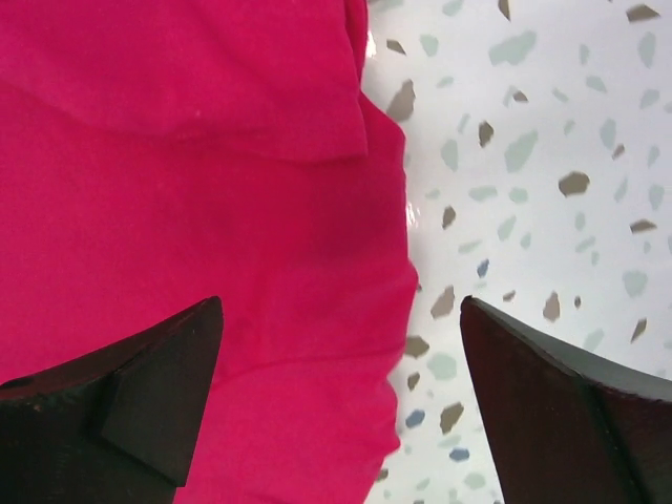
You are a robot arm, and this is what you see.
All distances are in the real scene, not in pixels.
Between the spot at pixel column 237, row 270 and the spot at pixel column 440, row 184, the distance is 12.1 centimeters.
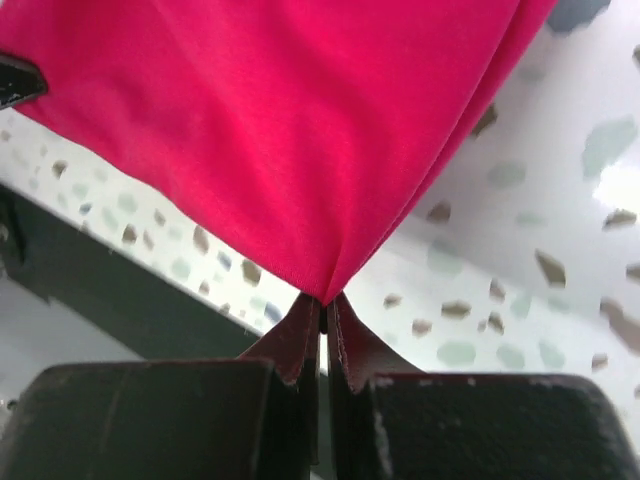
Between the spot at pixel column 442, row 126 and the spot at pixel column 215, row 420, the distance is 12.1 centimeters.
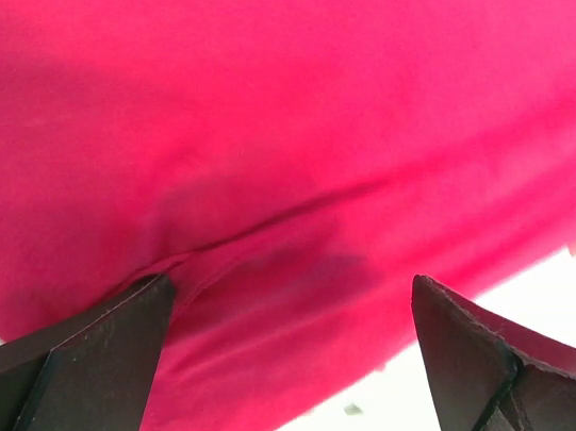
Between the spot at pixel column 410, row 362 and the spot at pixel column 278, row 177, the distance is 12.7 centimeters.
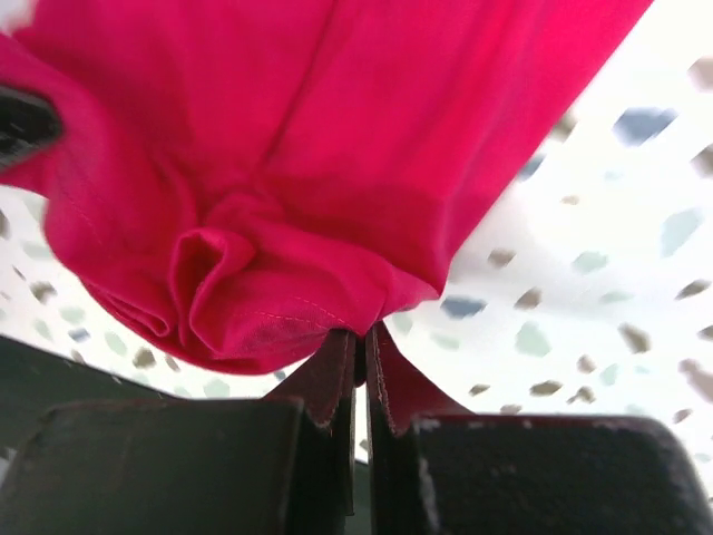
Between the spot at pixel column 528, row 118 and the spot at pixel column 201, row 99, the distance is 12.9 centimeters.
